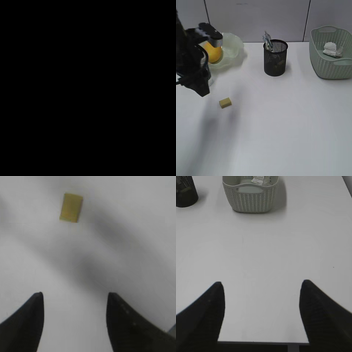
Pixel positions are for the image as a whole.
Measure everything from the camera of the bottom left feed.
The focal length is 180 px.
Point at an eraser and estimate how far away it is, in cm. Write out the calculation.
Pixel: (71, 208)
Edges: (68, 221), (74, 193)
Size in the image = sqrt((74 - 68)^2 + (221 - 193)^2) = 29 px
Physical size ≈ 3.3 cm
Depth = focal length * physical size / size in the image = 180 * 3.3 / 29 = 20.5 cm
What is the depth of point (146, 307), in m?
0.255
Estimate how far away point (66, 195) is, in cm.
21.9
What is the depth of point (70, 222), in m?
0.231
